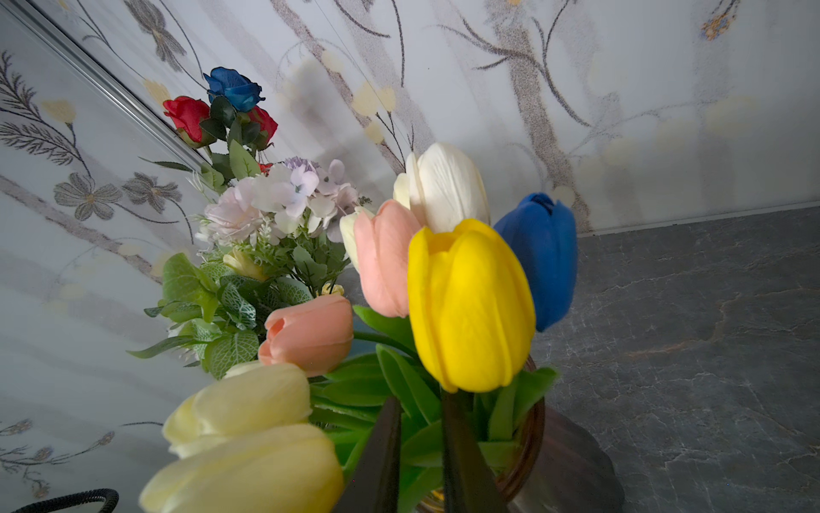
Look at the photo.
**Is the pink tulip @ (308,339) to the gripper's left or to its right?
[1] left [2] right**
1

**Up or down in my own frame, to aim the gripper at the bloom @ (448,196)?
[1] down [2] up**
2

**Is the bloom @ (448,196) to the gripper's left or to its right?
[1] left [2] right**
2

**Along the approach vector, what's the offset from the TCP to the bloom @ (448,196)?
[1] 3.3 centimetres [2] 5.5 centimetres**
2

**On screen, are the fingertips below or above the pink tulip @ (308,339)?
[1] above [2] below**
2

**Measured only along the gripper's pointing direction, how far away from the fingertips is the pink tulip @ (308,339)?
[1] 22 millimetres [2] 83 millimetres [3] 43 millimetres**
3

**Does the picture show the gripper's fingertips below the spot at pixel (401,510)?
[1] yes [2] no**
2

